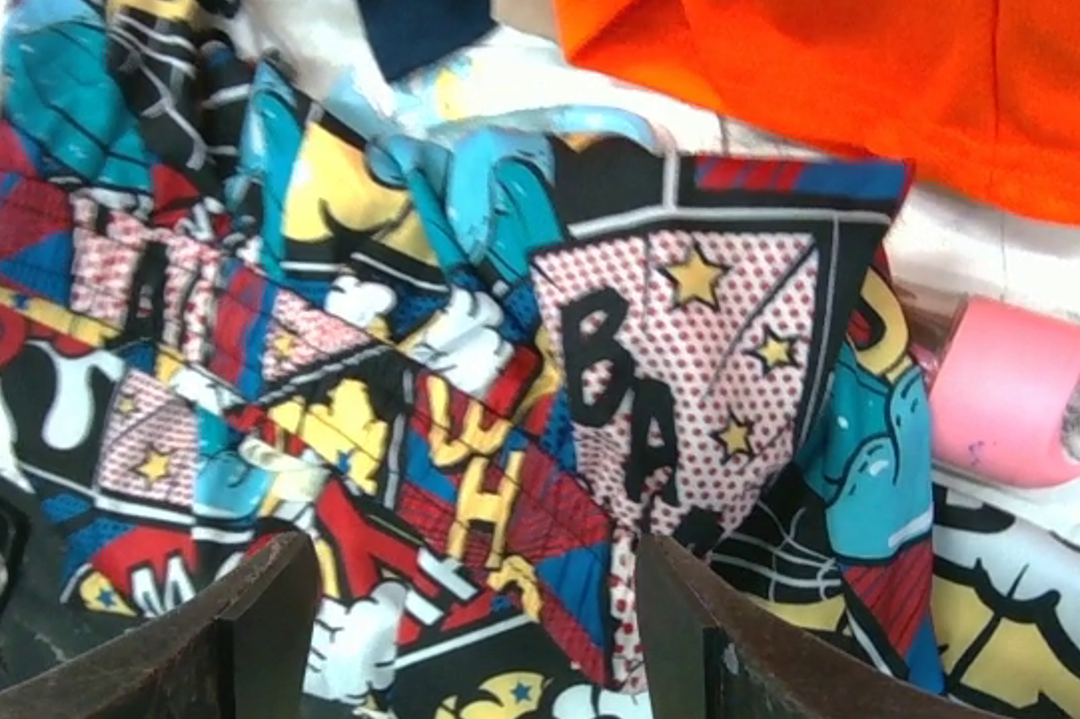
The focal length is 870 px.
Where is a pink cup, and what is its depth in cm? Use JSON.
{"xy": [1021, 388], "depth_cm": 20.0}
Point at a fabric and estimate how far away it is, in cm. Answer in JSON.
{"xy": [476, 560], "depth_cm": 24.3}
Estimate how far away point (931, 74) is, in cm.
19.7
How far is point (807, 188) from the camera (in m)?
0.192
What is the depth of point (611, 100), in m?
0.280
